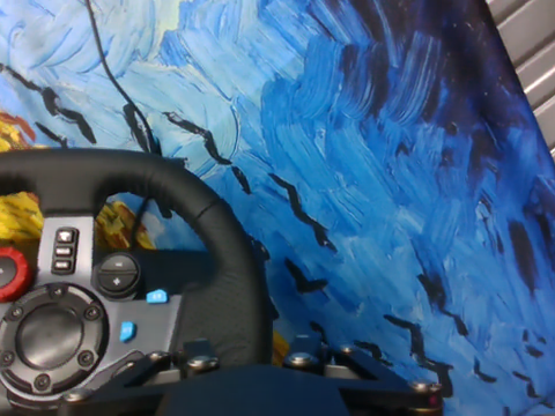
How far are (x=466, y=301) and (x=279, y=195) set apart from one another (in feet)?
0.667

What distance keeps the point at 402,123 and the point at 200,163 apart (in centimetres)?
17.2

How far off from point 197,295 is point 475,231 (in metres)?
0.270

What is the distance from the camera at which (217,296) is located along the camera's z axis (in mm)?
319

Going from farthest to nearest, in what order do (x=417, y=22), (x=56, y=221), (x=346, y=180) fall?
(x=346, y=180), (x=417, y=22), (x=56, y=221)

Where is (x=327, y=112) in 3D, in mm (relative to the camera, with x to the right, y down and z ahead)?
(41, -79, 431)

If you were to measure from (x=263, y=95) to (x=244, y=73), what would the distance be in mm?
23

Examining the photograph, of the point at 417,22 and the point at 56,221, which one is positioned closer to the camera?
the point at 56,221

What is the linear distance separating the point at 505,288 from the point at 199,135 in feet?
1.018

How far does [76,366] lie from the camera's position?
1.011 feet

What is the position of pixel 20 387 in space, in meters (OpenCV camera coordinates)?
(-0.151, 0.105, 0.304)

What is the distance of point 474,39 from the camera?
1.317 feet

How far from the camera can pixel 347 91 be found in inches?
16.75

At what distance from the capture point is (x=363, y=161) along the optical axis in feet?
1.464

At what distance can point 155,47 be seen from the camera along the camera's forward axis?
411mm

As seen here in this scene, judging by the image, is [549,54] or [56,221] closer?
[56,221]

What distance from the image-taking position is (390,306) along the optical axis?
0.498 metres

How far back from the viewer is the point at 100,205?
35.2 centimetres

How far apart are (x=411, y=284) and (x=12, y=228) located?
0.365 metres

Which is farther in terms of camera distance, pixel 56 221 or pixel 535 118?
pixel 535 118

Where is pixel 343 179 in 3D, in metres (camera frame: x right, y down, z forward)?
(0.057, -0.024, 0.452)

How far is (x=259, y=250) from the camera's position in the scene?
1.556 feet

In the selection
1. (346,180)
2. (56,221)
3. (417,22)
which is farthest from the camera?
(346,180)
